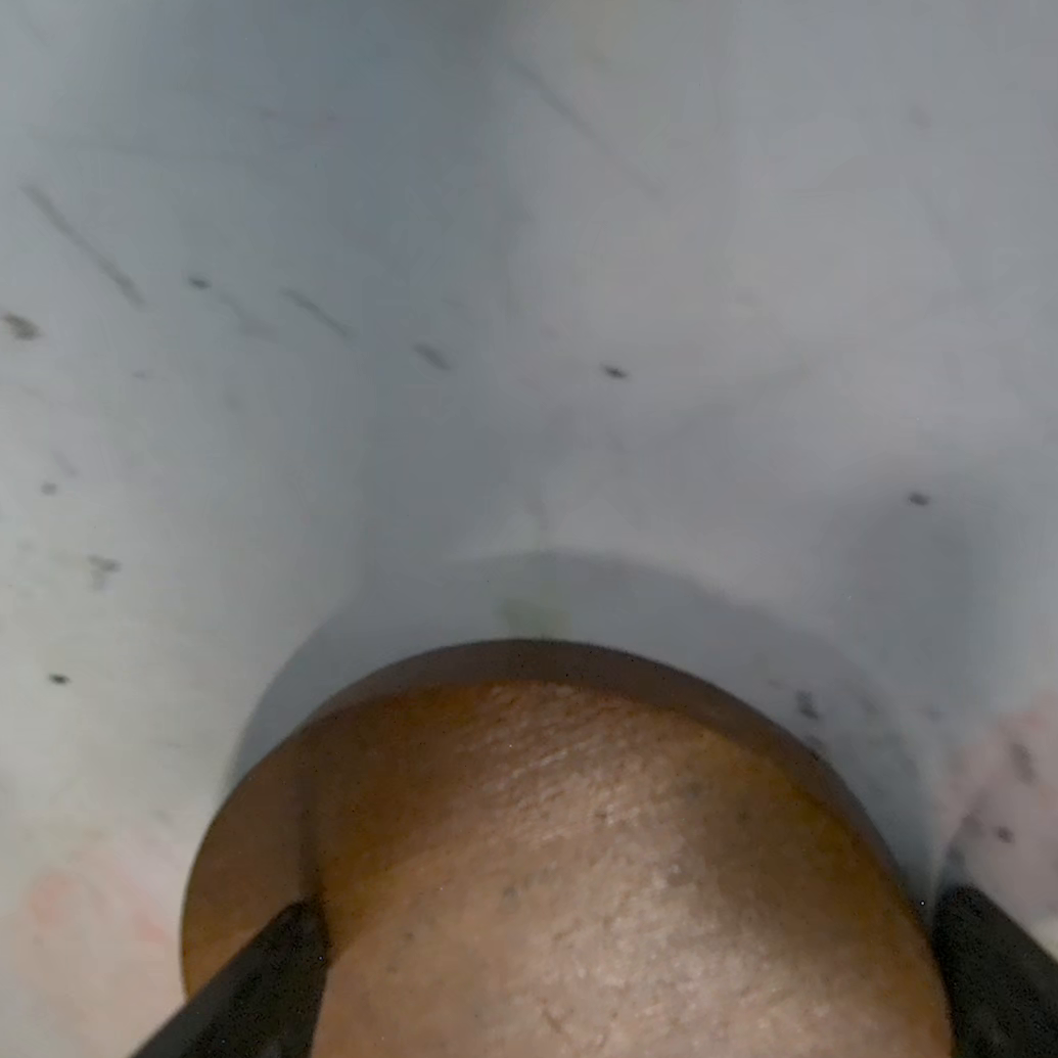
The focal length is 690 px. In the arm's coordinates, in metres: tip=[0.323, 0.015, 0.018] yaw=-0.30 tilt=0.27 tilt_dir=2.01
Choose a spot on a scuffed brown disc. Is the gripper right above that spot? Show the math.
Scuffed brown disc: pixel (622, 922)
Spot straight below the gripper: (615, 930)
Offset right in the image ≈ 0.002 m
Offset up in the image ≈ 0.005 m
Image right, in the arm's axes = (cos(yaw), sin(yaw)) = (cos(-0.30), sin(-0.30)) = (0.955, -0.296)
Image up, in the arm's axes = (-sin(yaw), cos(yaw)) = (0.296, 0.955)
Move = offset right * image right + offset up * image up = 0.002 * (0.955, -0.296) + 0.005 * (0.296, 0.955) = (0.003, 0.004) m
Goal = tip + move = (0.323, 0.015) + (0.003, 0.004) = (0.326, 0.019) m
Length of the move = sqrt(0.003^2 + 0.004^2) = 0.005 m
Lined up (within 0.02 m)? 0.005 < 0.02, so yes
